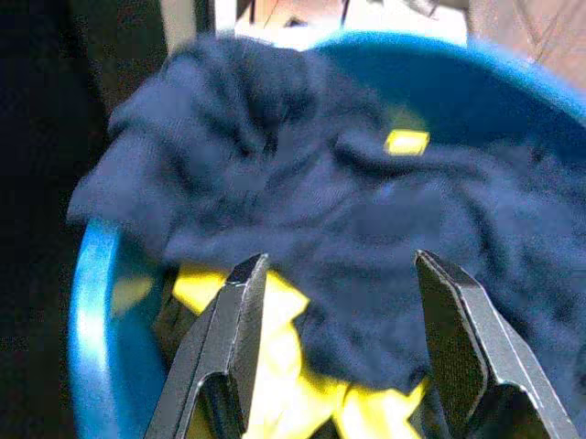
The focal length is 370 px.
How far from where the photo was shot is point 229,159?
189 millimetres

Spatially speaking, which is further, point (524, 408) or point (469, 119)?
point (469, 119)

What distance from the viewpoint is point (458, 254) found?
18.1 cm

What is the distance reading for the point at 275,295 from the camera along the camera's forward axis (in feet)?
0.62

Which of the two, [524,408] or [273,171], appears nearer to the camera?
[524,408]

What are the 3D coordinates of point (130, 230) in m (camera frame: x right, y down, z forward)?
(-0.058, 0.004, 0.134)

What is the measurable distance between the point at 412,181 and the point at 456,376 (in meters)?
0.14

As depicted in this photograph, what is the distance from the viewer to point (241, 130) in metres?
0.19

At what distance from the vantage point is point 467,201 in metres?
0.19

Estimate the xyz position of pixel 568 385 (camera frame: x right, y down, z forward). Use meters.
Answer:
(0.114, 0.069, 0.155)

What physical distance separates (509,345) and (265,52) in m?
0.17

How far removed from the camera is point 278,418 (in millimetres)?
171

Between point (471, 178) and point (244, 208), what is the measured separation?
0.407 ft

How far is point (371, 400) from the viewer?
17.3 cm

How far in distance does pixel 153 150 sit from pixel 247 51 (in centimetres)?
7.2

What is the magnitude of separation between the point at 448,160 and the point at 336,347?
0.389 ft

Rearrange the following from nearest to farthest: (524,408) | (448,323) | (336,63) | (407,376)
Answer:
(524,408) → (448,323) → (407,376) → (336,63)

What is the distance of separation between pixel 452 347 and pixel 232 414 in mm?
48

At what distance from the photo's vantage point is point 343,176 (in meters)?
0.21

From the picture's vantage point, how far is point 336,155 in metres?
0.22

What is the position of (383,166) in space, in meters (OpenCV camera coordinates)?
(0.050, -0.029, 0.211)

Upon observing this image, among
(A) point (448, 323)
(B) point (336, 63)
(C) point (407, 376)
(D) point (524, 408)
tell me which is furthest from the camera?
(B) point (336, 63)
